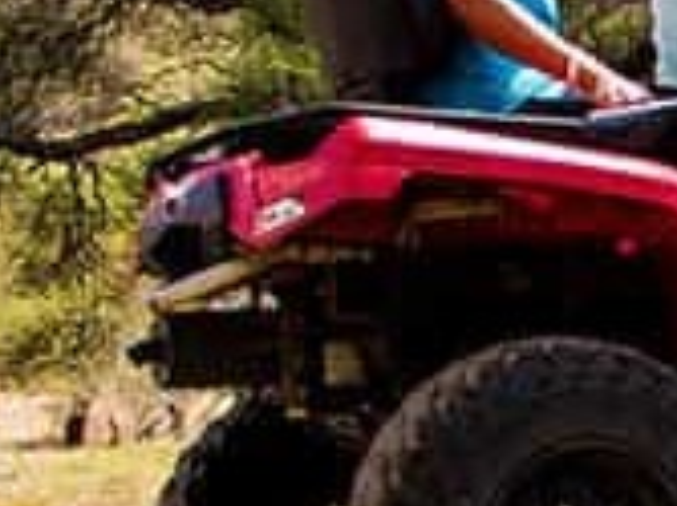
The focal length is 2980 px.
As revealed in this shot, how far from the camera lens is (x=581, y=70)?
6427mm

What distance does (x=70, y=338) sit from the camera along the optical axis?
25.1 m

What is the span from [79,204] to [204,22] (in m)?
2.15

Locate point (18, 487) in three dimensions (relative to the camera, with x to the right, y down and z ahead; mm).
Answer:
(-1605, 1181, 15200)

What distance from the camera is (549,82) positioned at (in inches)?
262

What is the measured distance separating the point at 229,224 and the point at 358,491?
688mm

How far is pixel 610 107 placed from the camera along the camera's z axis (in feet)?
21.0

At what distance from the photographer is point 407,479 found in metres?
5.76

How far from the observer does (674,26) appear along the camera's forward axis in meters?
6.85

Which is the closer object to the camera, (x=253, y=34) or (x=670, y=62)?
(x=670, y=62)

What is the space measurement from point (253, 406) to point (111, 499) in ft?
24.9

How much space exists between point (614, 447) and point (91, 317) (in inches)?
758

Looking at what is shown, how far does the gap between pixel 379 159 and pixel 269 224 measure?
0.28 meters

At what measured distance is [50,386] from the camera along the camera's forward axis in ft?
91.5

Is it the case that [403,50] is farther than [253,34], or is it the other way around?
[253,34]

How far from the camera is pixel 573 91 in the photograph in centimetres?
656

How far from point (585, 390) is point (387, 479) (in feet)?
1.47

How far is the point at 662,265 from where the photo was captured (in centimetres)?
635

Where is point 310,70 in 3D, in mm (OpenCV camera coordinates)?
(-215, -1387, 22688)

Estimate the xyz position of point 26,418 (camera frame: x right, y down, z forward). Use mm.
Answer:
(-2791, 1489, 27098)
